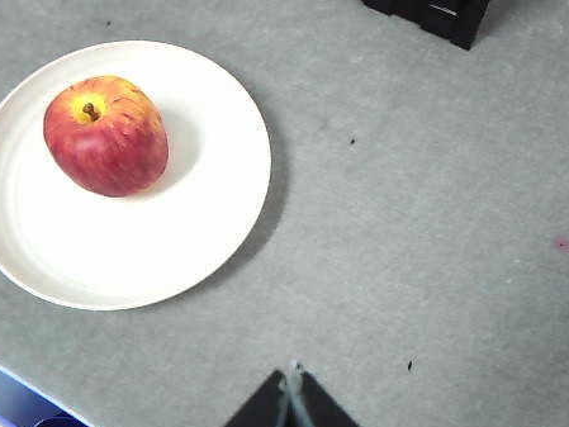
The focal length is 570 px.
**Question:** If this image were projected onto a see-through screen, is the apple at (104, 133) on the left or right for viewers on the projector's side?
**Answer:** left

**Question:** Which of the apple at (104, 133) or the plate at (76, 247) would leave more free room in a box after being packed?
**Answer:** the apple

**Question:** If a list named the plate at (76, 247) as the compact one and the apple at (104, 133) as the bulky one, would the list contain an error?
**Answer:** yes

